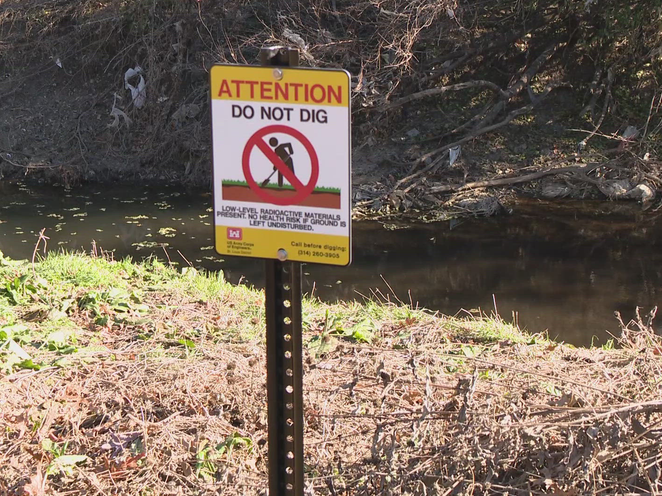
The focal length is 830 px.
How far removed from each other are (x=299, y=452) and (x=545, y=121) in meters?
11.1

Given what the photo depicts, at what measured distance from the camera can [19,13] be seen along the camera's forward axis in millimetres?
16388

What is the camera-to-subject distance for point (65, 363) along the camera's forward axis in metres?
4.01

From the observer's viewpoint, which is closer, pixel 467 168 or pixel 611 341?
pixel 611 341

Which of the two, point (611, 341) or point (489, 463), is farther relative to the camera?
point (611, 341)

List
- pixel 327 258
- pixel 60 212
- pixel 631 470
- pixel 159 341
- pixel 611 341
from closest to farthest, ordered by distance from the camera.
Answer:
pixel 327 258 < pixel 631 470 < pixel 159 341 < pixel 611 341 < pixel 60 212

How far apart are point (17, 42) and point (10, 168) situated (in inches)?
146

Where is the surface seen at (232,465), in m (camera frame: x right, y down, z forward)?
(-0.38, 0.84, 3.20)

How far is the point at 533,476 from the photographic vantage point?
2850 millimetres

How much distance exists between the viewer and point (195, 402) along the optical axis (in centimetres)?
362

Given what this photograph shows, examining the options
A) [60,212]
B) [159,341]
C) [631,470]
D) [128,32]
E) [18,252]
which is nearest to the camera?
[631,470]

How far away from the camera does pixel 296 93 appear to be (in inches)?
83.0

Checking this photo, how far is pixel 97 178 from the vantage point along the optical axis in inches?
522

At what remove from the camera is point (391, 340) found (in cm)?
459

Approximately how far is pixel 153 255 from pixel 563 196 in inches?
215

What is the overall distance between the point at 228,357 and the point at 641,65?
10.5 m

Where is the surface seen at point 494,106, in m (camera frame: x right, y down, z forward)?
(2.47, -2.14, 12.60)

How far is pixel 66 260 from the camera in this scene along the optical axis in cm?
656

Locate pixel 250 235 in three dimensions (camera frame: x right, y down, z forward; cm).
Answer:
(-22, -3, 224)

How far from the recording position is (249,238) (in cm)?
224

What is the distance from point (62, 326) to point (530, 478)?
9.62 feet

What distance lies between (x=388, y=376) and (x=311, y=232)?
1.79 meters

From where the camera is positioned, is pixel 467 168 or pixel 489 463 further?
pixel 467 168
